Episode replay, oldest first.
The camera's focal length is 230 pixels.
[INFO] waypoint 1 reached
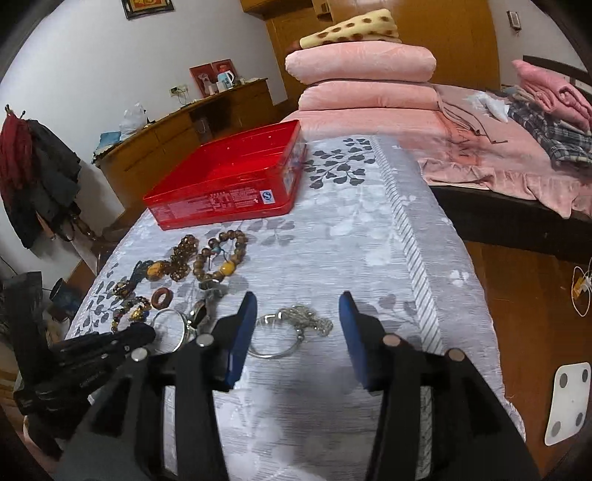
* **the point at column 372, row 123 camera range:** 702 mm
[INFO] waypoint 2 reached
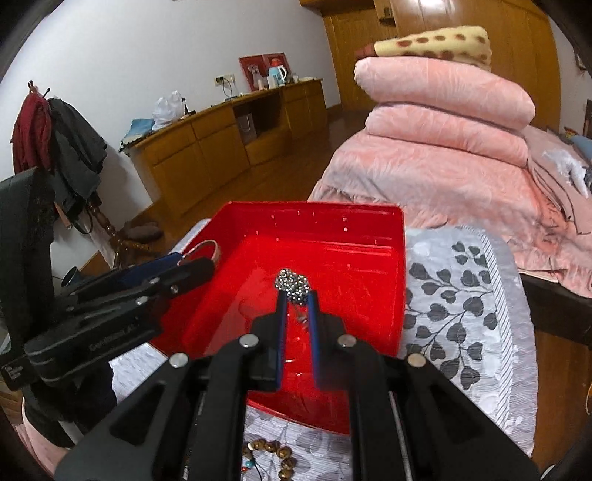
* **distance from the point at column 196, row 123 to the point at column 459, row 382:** 1762 mm
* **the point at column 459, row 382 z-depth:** 138 mm
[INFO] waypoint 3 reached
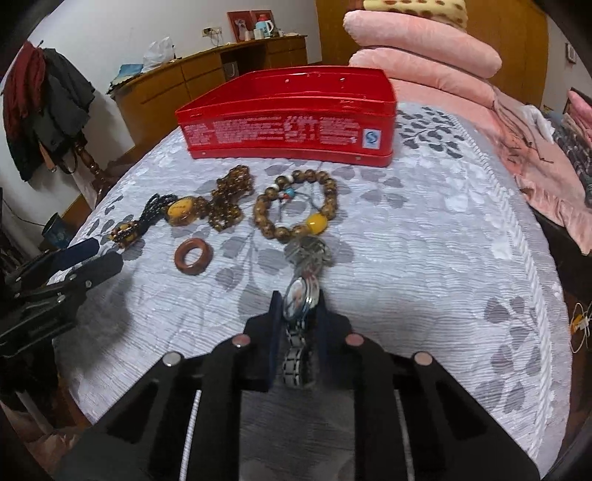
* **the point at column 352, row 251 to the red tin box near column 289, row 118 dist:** 137 mm
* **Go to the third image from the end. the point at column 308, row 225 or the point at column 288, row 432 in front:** the point at column 288, row 432
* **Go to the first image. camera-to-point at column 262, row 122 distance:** 2488 mm
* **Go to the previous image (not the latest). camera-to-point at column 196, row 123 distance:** 1331 mm
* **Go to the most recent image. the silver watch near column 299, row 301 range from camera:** 108 mm
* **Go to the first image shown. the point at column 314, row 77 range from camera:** 808 mm
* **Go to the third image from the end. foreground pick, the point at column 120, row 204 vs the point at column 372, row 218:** the point at column 372, row 218
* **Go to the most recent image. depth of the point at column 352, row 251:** 149 mm
